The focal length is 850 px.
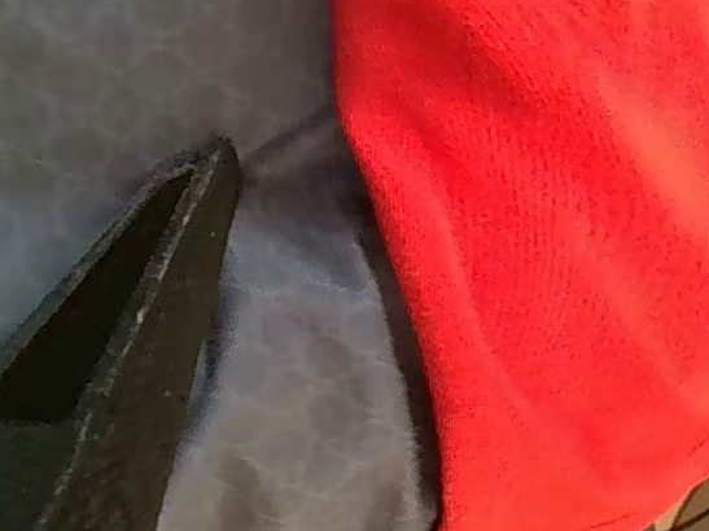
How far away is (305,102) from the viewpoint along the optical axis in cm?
11.2

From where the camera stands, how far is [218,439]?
120 mm

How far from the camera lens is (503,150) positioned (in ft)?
0.379

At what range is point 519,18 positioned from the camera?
109 mm

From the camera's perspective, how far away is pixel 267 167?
0.114 meters

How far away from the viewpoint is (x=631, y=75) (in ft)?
0.394

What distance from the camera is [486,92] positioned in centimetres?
11.1

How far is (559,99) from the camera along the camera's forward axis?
0.371 feet

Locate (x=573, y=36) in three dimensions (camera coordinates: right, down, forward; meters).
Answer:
(0.030, -0.032, 0.112)

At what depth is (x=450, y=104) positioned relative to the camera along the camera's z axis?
111 mm
